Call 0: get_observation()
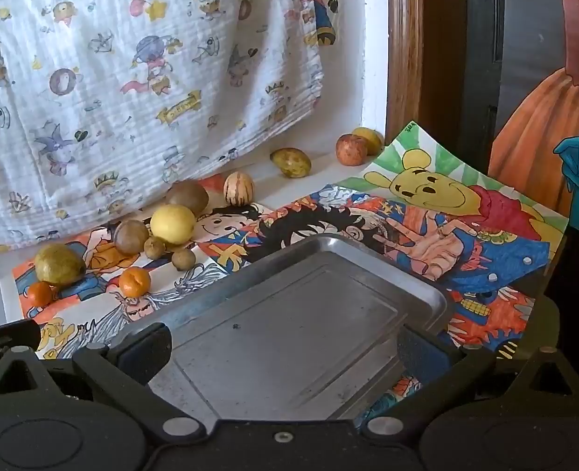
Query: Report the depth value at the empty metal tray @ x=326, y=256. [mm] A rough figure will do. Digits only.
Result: 430
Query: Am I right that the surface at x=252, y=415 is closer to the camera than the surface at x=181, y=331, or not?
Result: Yes
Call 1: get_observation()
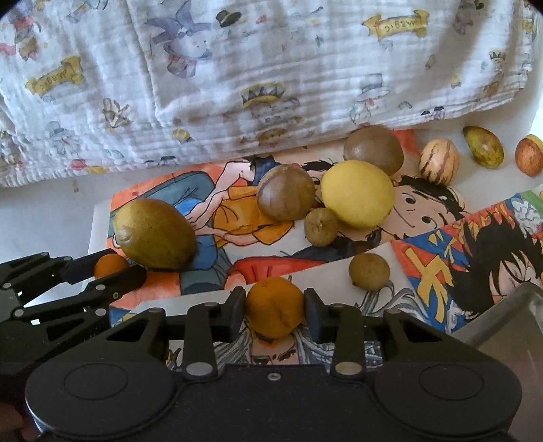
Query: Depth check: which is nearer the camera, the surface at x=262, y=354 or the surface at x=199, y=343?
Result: surface at x=199, y=343
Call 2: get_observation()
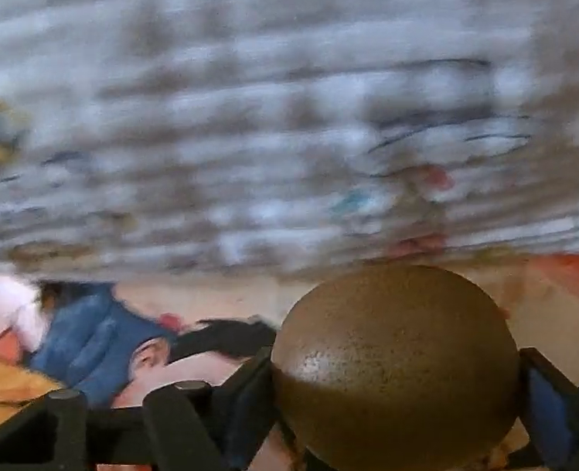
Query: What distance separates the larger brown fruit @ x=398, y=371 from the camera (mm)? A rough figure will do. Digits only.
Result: 111
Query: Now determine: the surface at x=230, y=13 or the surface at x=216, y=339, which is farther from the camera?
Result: surface at x=216, y=339
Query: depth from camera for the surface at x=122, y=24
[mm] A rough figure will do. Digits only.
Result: 98
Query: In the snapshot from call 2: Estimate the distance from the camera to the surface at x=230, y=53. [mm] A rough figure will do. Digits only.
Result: 102
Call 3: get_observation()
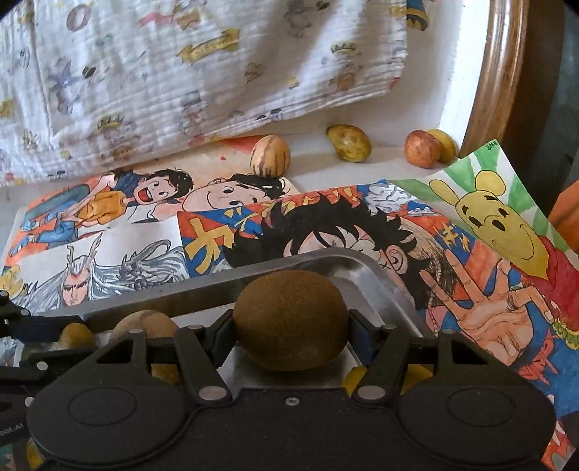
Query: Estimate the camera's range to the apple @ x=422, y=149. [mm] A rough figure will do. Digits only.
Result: 373
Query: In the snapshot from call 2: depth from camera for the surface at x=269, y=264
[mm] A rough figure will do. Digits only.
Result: 157
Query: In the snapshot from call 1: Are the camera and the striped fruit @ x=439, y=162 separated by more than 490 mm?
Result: No
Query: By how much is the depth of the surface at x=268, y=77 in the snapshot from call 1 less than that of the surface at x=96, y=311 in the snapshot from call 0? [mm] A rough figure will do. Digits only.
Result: 160
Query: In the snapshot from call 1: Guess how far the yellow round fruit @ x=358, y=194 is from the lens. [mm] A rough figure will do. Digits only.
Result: 186
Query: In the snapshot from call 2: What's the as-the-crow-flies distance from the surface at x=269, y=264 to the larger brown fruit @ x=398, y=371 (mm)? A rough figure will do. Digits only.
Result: 56
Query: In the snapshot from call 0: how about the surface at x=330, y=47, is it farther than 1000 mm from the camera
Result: No
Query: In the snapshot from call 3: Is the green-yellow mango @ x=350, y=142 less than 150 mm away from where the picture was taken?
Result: No
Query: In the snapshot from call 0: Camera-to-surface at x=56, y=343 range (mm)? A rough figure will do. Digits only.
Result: 291
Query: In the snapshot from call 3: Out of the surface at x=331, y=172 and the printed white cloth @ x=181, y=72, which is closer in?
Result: printed white cloth @ x=181, y=72
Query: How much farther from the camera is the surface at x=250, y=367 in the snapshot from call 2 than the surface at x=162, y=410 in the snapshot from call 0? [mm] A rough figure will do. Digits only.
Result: 72
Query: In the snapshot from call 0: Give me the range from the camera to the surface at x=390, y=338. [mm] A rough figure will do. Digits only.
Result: 315
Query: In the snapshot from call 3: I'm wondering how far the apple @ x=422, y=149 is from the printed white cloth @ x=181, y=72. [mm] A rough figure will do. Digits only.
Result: 360
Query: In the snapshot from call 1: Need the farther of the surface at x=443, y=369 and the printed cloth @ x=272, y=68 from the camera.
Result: printed cloth @ x=272, y=68
